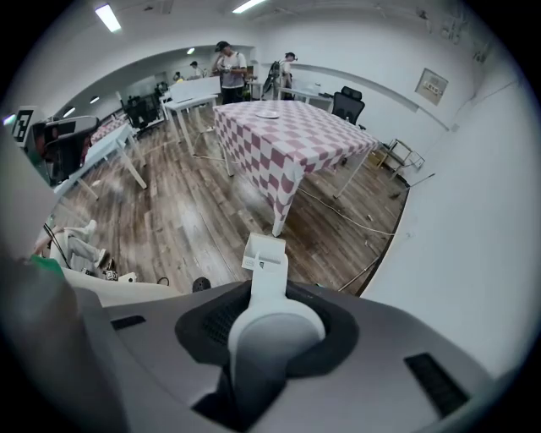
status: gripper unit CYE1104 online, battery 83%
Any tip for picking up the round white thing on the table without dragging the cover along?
Grip the rim, lift straight up
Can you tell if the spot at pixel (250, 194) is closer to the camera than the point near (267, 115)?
no
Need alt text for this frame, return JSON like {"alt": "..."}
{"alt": "Fisheye view of a room with a checkered table, white desks, an office chair and people in the background"}
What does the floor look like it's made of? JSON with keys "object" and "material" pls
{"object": "floor", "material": "wood or wood-effect planks"}
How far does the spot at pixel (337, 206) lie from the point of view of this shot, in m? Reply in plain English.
The photo places the spot at pixel (337, 206) at a depth of 1.32 m.
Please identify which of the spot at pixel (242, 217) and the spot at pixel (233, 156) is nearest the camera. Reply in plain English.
The nearer to the camera, of the spot at pixel (242, 217) and the spot at pixel (233, 156), is the spot at pixel (233, 156).
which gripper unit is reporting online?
CYE1104
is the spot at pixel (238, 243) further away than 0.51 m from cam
yes
